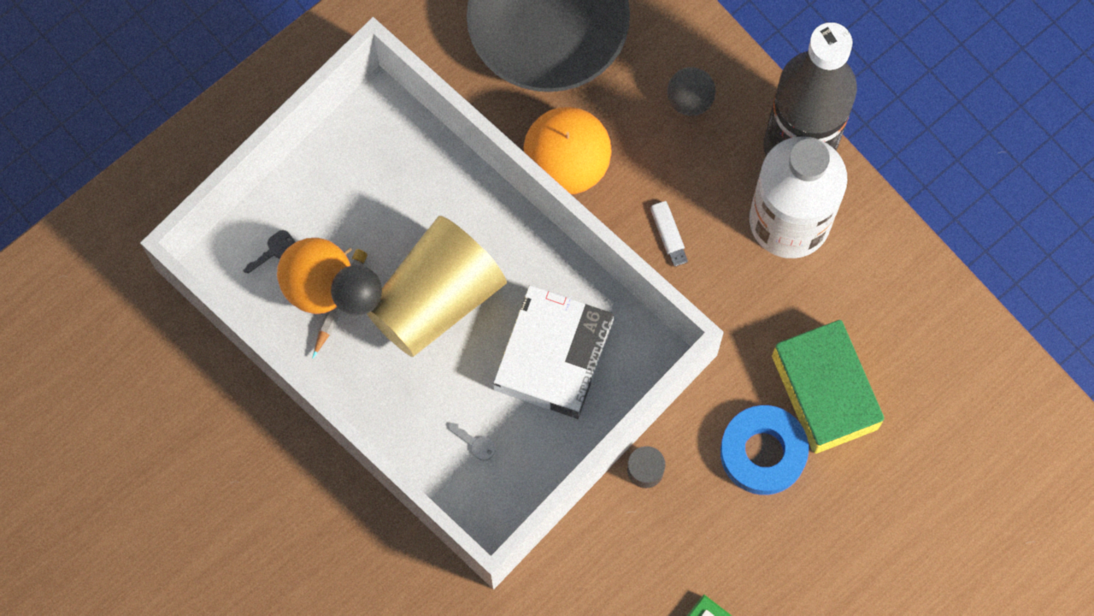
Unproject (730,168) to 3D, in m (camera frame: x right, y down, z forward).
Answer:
(0.151, -0.114, 1.985)

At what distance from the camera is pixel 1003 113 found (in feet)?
9.10

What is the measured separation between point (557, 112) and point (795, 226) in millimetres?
215

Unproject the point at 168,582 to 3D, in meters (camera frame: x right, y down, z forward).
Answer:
(-0.297, 0.215, 1.897)

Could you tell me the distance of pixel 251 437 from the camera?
6.322 feet

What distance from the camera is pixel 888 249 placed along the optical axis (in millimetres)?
1967

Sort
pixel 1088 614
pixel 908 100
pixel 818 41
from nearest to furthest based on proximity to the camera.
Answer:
pixel 818 41, pixel 1088 614, pixel 908 100

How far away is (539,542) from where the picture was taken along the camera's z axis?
190.5 cm

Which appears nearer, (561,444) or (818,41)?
(818,41)

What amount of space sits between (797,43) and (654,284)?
98.0cm

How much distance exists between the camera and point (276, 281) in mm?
1957

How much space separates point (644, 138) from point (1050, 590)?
1.604 feet

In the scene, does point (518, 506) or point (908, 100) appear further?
point (908, 100)

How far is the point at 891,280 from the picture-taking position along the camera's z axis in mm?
1960

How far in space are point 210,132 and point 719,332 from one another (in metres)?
0.46

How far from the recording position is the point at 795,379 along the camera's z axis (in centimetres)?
190.1

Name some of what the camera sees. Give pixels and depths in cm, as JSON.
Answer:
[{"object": "ball", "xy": [356, 290], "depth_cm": 186.4}, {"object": "key", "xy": [274, 249], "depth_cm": 196.0}]

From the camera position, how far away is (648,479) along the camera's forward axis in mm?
1893
